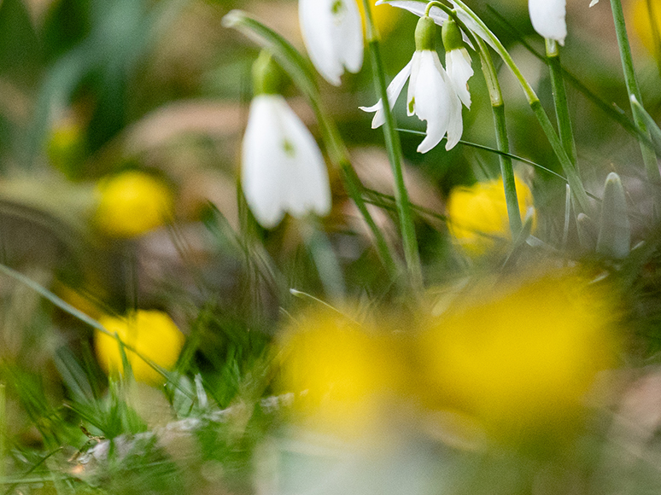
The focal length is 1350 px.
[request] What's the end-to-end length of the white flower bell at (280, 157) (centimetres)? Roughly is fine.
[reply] About 3 centimetres.
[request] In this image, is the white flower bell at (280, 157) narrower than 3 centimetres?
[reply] Yes.
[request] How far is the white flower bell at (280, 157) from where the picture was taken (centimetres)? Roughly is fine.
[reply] About 24 centimetres.
